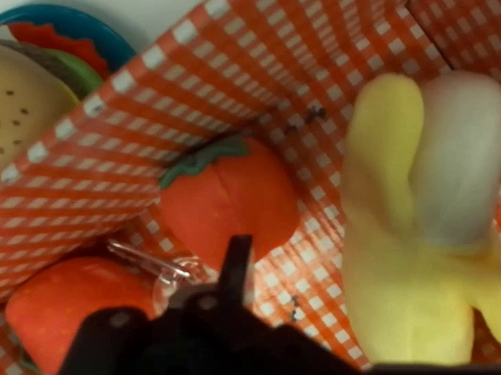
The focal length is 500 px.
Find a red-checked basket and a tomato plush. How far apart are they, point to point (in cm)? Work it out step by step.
Red-checked basket: pixel (142, 114), depth: about 14.9 cm
Tomato plush: pixel (231, 197), depth: about 18.3 cm
Gap across the image: about 3.4 cm
Depth gap = 18.3 - 14.9 = 3.4 cm
Straight-line distance = sqrt(gap across the image^2 + depth gap^2) = sqrt(3.4^2 + 3.4^2) = 4.8 cm
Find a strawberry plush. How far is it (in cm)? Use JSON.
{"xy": [77, 305], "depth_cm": 20.0}
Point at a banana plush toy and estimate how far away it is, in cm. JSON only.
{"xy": [395, 286], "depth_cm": 17.1}
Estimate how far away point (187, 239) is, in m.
0.19
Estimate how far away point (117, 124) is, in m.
0.14
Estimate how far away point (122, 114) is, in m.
0.14
